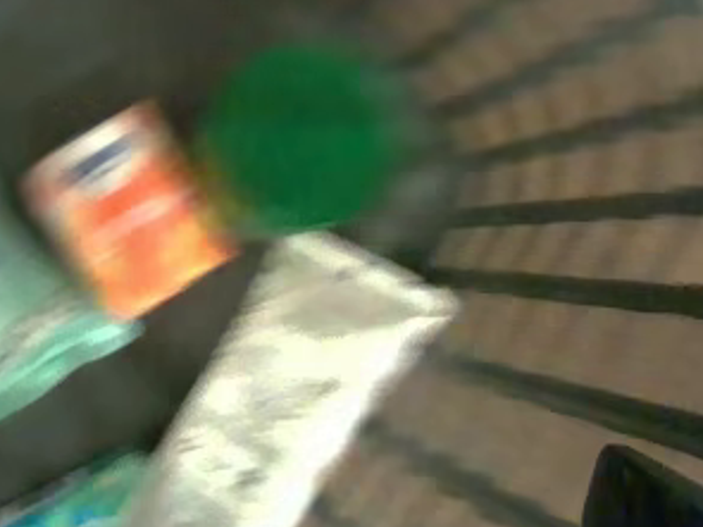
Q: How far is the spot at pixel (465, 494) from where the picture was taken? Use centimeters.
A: 24.5
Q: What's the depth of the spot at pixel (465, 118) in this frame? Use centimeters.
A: 34.9
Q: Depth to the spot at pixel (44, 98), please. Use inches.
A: 12.4
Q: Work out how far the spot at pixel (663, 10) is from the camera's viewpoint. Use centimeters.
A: 24.5
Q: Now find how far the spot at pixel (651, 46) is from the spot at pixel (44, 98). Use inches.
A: 9.1
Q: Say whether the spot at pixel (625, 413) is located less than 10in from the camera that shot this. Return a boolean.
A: True
